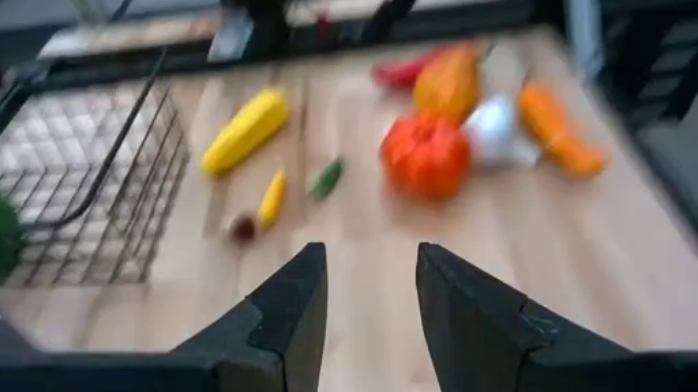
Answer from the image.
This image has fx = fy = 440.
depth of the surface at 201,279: 37.8 cm
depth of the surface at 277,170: 45.5 cm
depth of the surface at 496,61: 53.5 cm
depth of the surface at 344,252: 38.1 cm
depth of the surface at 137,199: 44.9 cm
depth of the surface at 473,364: 7.4 cm
